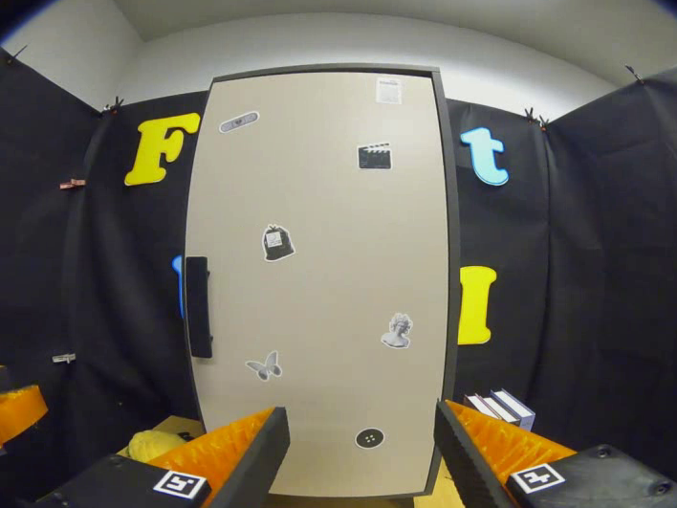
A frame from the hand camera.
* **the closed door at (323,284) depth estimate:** 37.7 centimeters.
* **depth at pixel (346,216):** 38.6 centimeters.
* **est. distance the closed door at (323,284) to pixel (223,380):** 20.3 centimeters.
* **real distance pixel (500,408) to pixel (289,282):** 53.1 centimeters.
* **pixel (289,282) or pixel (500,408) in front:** Pixel (289,282).
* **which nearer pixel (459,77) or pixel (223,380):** Pixel (223,380).
